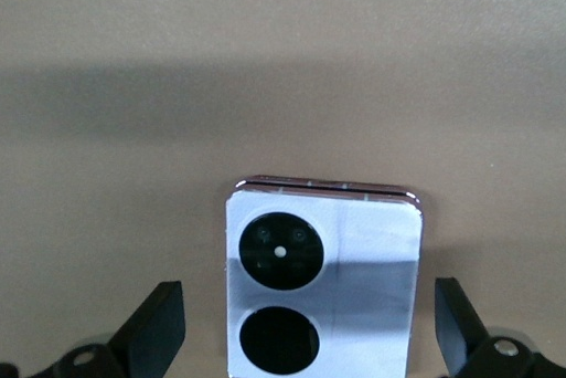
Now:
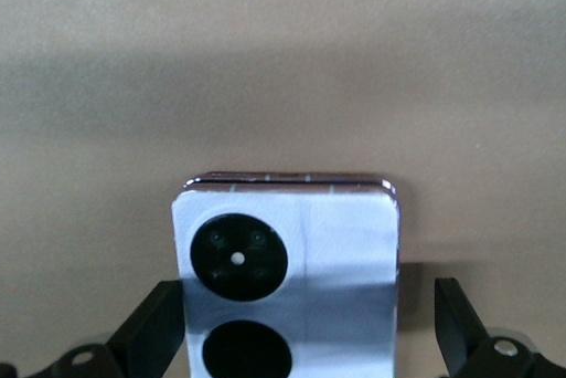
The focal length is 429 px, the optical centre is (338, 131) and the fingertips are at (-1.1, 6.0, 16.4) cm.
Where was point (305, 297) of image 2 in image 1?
[335, 289]
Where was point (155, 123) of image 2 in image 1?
[212, 130]
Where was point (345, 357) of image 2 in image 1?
[367, 345]
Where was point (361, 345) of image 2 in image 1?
[381, 335]
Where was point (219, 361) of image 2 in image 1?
[253, 342]
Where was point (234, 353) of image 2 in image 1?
[268, 335]
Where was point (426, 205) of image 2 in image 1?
[444, 214]
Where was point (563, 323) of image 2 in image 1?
out of view
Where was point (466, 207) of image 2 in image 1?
[479, 218]
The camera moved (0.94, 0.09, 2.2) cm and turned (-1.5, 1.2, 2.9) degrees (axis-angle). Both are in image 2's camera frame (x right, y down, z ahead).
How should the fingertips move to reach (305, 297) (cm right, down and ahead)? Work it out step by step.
Same point in image 1: (335, 289)
Lens distortion: small
Corrected for the turn = (335, 289) rotated by (1.5, -1.2, -2.9) degrees = (334, 277)
Parallax in x = 334 - 305 = 29 px
Pixels from centre = 334 - 338 = -4 px
Depth = (focal length * move right - pixels from centre * move ahead) / parallax = (429 * 0.94 - (-4) * 2.2) / 29 = (403.26 - (-8.8)) / 29 = 412.06 / 29 = 14.2 cm
Right of the camera = (x - centre x) * depth / focal length = (305 - 338) * 14.2 / 429 = -1.1 cm
Down from the camera = (y - centre y) * depth / focal length = (297 - 131) * 14.2 / 429 = 5.5 cm
Offset = (right, down, depth) - fingertips = (-1.1, 5.5, 14.2) - (-1.1, 6.0, 16.4) = (0.0, -0.5, -2.2) cm
Is that point where the fingertips would close? yes
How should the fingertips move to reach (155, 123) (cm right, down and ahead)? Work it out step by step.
Same point in image 1: (212, 130)
Lens distortion: small
Corrected for the turn = (212, 130) rotated by (1.5, -1.2, -2.9) degrees = (202, 125)
Parallax in x = 202 - 155 = 47 px
Pixels from centre = 202 - 338 = -136 px
Depth = (focal length * move right - pixels from centre * move ahead) / parallax = (429 * 0.94 - (-136) * 2.2) / 47 = (403.26 - (-299.2)) / 47 = 702.46 / 47 = 14.9 cm
Right of the camera = (x - centre x) * depth / focal length = (155 - 338) * 14.9 / 429 = -6.4 cm
Down from the camera = (y - centre y) * depth / focal length = (123 - 131) * 14.9 / 429 = -0.3 cm
Offset = (right, down, depth) - fingertips = (-6.4, -0.3, 14.9) - (-1.1, 6.0, 16.4) = (-5.3, -6.3, -1.5) cm
Is that point where the fingertips would close? no
